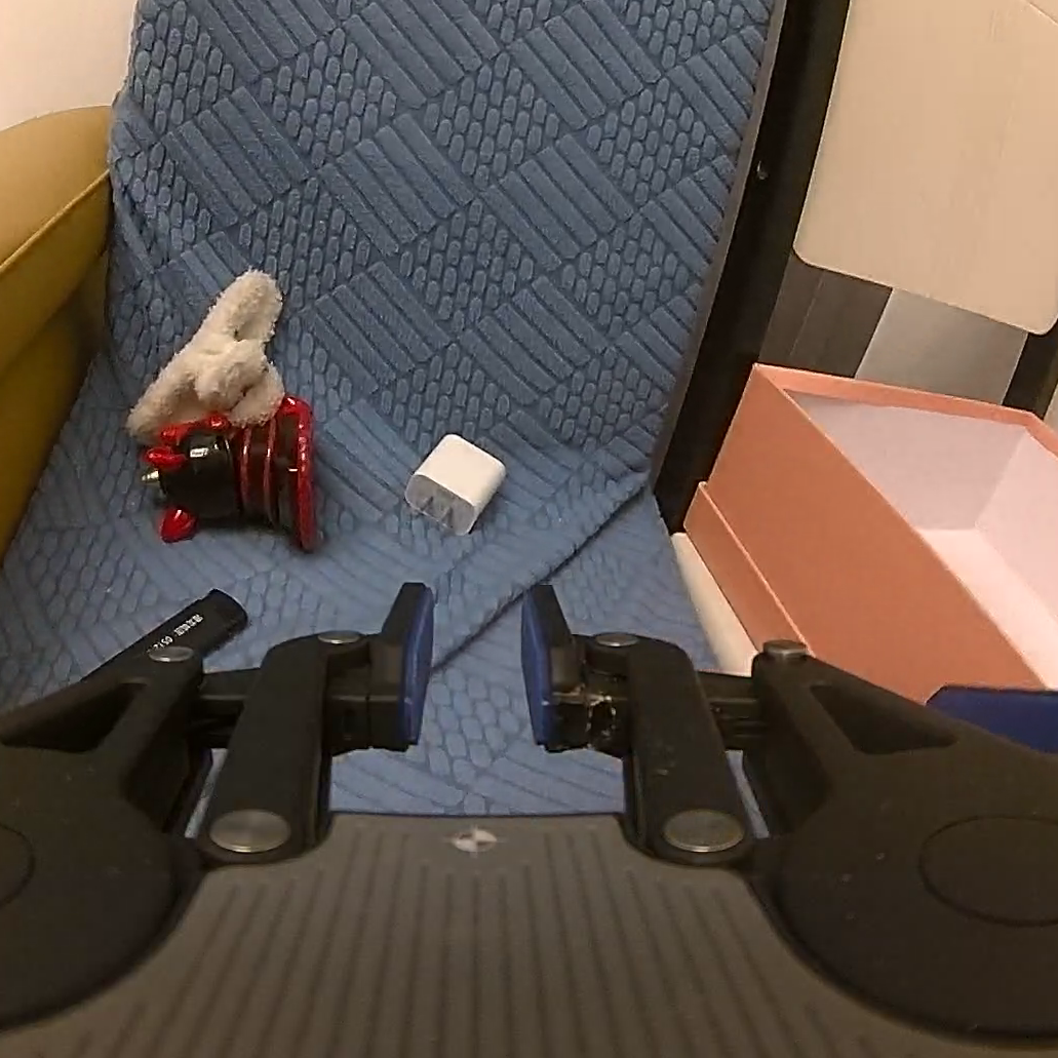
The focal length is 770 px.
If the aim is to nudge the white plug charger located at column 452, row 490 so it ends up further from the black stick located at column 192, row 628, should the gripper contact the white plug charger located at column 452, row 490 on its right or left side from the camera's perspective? left
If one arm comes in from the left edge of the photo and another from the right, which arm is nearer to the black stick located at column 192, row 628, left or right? left
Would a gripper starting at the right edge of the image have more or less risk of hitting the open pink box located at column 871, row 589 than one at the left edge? more
